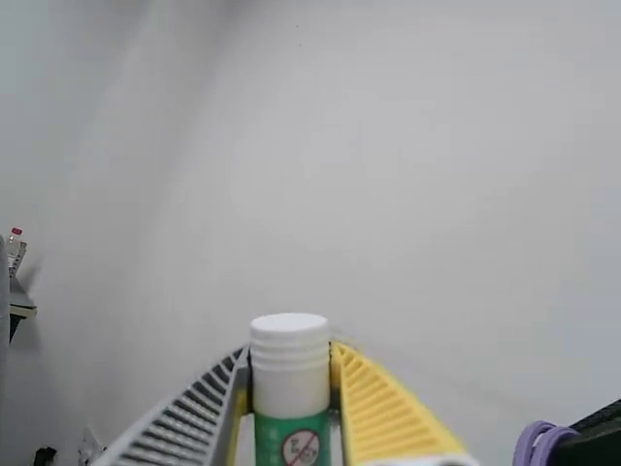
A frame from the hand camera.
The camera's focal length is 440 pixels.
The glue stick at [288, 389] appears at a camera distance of 10.6 cm.
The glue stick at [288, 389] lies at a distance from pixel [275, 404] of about 0.5 cm.
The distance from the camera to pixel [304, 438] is 10.7 cm.
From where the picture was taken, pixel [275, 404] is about 10.7 cm away.
